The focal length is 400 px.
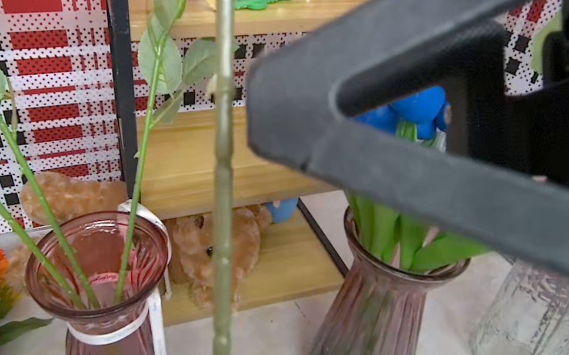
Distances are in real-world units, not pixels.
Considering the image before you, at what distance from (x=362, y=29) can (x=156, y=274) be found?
25.2 cm

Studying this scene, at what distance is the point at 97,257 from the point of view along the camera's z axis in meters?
0.308

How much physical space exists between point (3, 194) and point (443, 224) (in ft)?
2.228

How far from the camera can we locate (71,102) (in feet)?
1.734

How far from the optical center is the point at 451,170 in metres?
0.059

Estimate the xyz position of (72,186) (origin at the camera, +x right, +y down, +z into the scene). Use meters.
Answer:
(-0.273, 0.011, 0.471)

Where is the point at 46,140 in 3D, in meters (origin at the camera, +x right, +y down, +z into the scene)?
(-0.358, -0.052, 0.542)

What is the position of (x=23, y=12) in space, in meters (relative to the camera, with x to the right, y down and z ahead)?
(-0.323, -0.192, 0.436)

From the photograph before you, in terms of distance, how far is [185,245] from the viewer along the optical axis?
45.4 centimetres

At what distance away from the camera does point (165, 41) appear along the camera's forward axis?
29.2cm

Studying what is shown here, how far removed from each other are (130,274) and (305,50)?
0.301 meters

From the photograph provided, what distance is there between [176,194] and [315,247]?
0.913 ft

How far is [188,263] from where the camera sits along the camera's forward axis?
0.465 m

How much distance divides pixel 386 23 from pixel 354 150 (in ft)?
0.058

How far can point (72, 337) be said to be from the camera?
0.286m

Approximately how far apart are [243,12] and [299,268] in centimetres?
35.5

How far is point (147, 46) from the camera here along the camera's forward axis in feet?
0.944

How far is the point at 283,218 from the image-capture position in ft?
2.097
